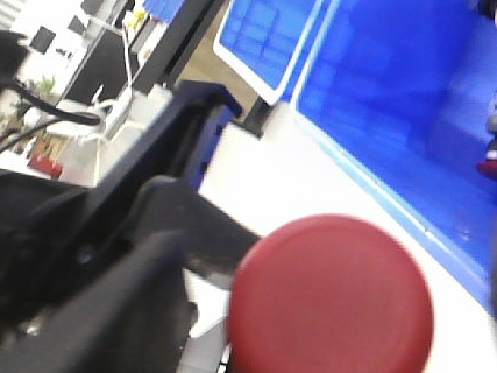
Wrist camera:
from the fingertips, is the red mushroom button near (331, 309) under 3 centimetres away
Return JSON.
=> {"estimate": true}
